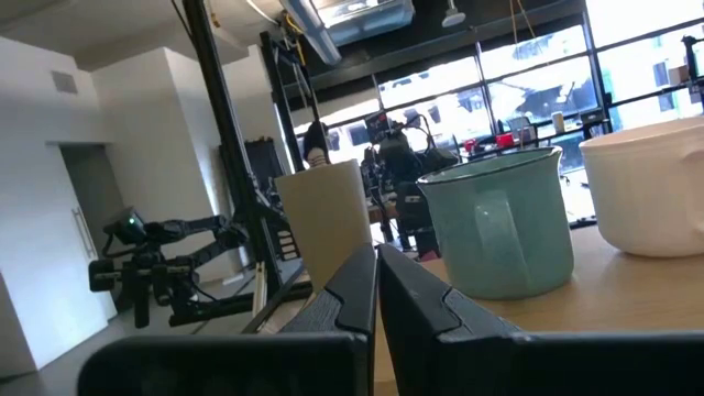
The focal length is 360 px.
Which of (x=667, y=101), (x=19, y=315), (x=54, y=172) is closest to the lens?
(x=19, y=315)

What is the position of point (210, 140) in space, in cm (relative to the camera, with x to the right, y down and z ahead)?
(-178.6, -73.7, 455.5)

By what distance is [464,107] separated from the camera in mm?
4597

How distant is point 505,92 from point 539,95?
0.417 meters

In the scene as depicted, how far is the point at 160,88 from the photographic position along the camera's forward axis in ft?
13.694

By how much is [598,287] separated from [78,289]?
14.749 feet

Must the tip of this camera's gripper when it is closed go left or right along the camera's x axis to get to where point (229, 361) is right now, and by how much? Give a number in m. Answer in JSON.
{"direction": "left", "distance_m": 0.022}

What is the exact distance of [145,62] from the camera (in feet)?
13.641

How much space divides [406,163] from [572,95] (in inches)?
185.67

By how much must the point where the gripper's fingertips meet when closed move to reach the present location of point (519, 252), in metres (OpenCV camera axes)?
(0.105, 0.019, 0.135)

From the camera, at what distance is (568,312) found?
22.4 cm

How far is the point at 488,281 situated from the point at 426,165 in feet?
1.428

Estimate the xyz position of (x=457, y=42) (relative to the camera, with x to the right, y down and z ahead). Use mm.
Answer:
(1334, -1956, 4477)

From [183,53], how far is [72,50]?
113.1cm

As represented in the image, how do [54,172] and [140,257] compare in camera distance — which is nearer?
[140,257]

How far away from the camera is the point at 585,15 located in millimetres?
4233

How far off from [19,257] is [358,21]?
161.70 inches

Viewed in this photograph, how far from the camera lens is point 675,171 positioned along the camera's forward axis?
23.7cm

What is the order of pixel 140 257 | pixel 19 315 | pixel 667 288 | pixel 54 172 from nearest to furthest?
pixel 667 288
pixel 140 257
pixel 19 315
pixel 54 172

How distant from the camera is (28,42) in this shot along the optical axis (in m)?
3.581

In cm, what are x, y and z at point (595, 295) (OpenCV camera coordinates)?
(16.2, 6.4, 23.4)

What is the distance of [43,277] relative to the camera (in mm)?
3290

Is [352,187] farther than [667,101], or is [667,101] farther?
[667,101]

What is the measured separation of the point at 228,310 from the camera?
0.852m

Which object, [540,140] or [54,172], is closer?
[54,172]

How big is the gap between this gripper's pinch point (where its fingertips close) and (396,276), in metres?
0.026

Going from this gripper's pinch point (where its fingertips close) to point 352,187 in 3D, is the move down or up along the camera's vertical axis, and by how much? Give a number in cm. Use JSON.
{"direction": "up", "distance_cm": 2.7}
